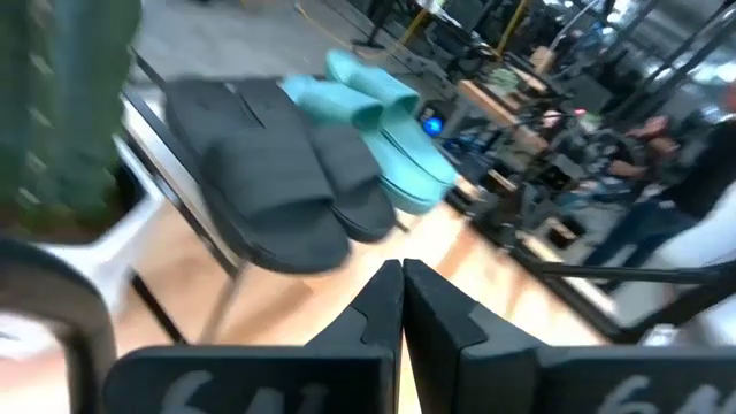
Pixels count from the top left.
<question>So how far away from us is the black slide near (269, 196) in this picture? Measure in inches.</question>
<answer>about 11.2 in</answer>
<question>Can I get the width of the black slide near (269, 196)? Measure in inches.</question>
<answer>about 3.8 in</answer>
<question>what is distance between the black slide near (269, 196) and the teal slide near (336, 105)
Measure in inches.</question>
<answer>about 7.3 in</answer>
